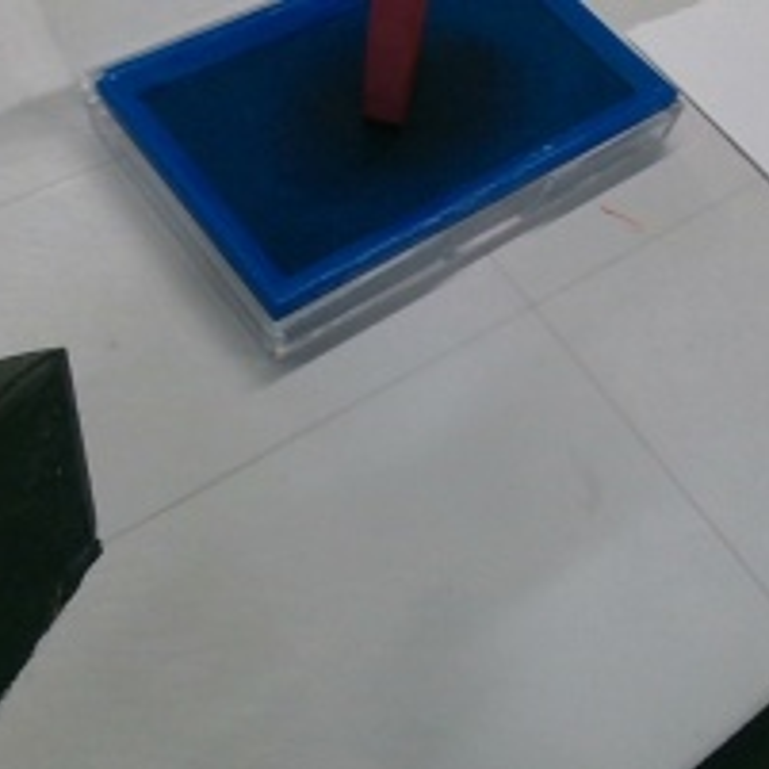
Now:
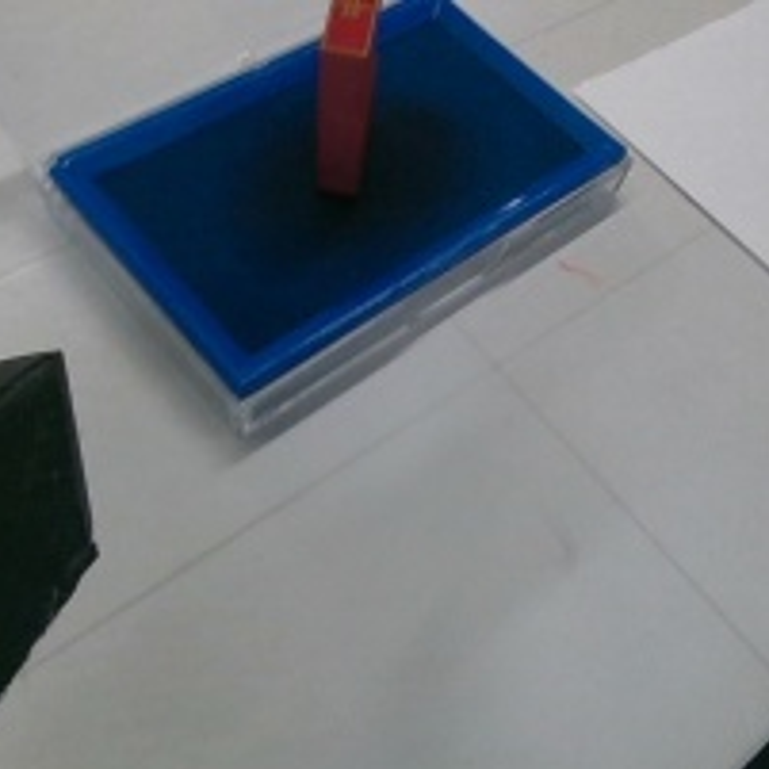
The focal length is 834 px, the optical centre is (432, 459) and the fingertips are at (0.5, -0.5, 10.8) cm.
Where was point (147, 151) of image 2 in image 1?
[193, 69]
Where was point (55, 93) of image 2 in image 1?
[107, 9]
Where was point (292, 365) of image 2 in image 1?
[327, 291]
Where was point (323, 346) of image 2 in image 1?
[359, 274]
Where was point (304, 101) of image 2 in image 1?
[354, 28]
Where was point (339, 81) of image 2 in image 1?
[391, 6]
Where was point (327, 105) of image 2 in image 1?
[377, 30]
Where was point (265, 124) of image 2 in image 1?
[314, 48]
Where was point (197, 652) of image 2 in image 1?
[221, 566]
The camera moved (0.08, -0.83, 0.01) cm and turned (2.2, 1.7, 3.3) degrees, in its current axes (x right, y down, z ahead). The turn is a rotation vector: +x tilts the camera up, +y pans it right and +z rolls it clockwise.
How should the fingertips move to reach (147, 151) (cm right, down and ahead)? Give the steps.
Match in image 1: (193, 69)
Lens distortion: small
Corrected for the turn = (193, 69) rotated by (-2.2, -1.7, -3.3) degrees = (149, 119)
Disparity in y = 119 - 151 = -32 px
Pixels from centre = 119 - 459 = -340 px
Depth = (focal length * move down - pixels from centre * move ahead) / disparity = (834 * (-0.83) - (-340) * 0.01) / (-32) = (-692.22 - (-3.4)) / (-32) = -688.82 / (-32) = 21.5 cm
Right of the camera = (x - centre x) * depth / focal length = (147 - 432) * 21.5 / 834 = -7.3 cm
Down from the camera = (y - centre y) * depth / focal length = (151 - 459) * 21.5 / 834 = -7.9 cm
From the fingertips = (right, down, depth) - fingertips = (-7.3, -7.9, 21.5) - (0.5, -0.5, 10.8) = (-7.8, -7.4, 10.7) cm
Between the fingers? no
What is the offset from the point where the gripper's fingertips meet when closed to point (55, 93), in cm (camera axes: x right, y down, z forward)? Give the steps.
Match in image 1: (107, 9)
Lens distortion: small
Corrected for the turn = (107, 9) rotated by (-2.2, -1.7, -3.3) degrees = (60, 64)
Disparity in y = 64 - 93 = -29 px
Pixels from centre = 64 - 459 = -395 px
Depth = (focal length * move down - pixels from centre * move ahead) / disparity = (834 * (-0.83) - (-395) * 0.01) / (-29) = (-692.22 - (-3.95)) / (-29) = -688.27 / (-29) = 23.7 cm
Right of the camera = (x - centre x) * depth / focal length = (55 - 432) * 23.7 / 834 = -10.7 cm
Down from the camera = (y - centre y) * depth / focal length = (93 - 459) * 23.7 / 834 = -10.4 cm
From the fingertips = (right, down, depth) - fingertips = (-10.7, -10.4, 23.7) - (0.5, -0.5, 10.8) = (-11.2, -9.9, 12.9) cm
Between the fingers? no
